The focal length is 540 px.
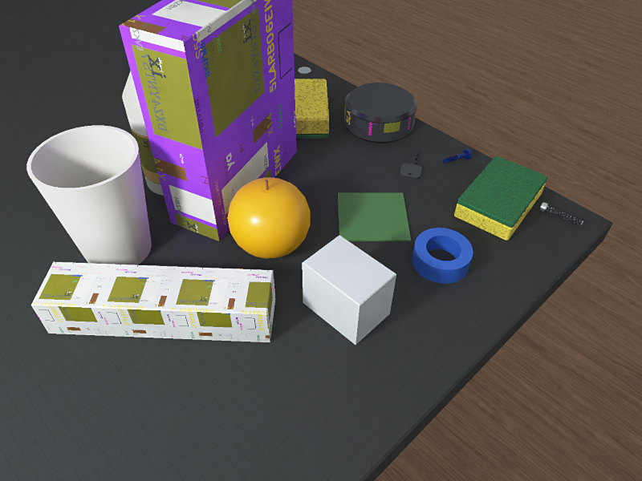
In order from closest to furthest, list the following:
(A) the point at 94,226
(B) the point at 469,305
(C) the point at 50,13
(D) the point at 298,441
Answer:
(D) the point at 298,441 < (A) the point at 94,226 < (B) the point at 469,305 < (C) the point at 50,13

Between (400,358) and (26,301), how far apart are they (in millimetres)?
326

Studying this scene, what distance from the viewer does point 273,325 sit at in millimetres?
459

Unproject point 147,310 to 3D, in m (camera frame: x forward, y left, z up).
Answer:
(0.421, 0.135, -0.055)

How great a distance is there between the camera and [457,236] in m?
0.507

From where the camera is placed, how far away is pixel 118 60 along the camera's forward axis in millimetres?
770

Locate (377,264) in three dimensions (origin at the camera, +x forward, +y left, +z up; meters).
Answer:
(0.435, -0.045, -0.020)

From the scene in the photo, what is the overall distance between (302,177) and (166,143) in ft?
0.570

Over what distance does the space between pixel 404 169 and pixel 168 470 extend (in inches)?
15.09

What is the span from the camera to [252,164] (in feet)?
1.757

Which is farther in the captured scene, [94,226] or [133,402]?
[94,226]

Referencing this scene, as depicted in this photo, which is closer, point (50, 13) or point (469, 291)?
point (469, 291)

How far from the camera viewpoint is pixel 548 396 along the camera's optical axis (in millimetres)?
1296

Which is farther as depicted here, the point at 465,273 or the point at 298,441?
the point at 465,273

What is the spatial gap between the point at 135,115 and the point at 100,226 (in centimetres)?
12.0

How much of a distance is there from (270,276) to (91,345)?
15.7 cm

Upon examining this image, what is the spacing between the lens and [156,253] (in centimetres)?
51.5

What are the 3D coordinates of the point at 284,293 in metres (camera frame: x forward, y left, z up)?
(0.483, 0.033, -0.047)

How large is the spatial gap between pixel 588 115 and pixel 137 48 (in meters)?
2.131

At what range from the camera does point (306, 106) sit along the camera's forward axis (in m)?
0.642

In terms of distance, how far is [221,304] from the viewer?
42.4cm

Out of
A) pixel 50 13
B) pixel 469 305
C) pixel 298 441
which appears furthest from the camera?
pixel 50 13

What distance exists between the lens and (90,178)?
49.3cm
